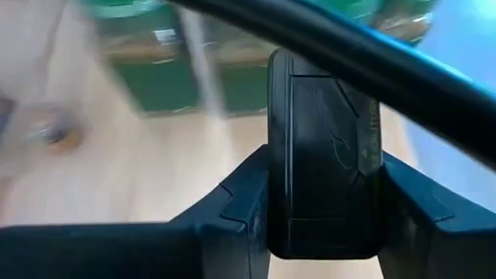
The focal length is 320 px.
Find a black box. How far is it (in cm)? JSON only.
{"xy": [323, 161], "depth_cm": 8.1}
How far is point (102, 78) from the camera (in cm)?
40.0
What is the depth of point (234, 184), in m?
0.074
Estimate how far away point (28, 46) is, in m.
0.407
